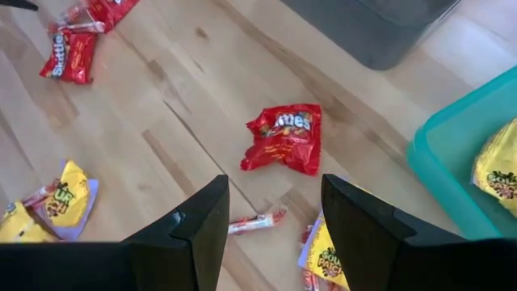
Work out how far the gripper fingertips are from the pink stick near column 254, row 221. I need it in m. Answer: 0.142 meters
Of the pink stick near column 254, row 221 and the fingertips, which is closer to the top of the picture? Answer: the fingertips
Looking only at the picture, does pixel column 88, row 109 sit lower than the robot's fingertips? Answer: no
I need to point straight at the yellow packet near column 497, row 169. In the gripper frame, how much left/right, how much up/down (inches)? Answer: 6.8 inches to the right, 1.3 inches down
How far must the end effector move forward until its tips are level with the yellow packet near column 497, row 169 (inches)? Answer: 3.3 inches
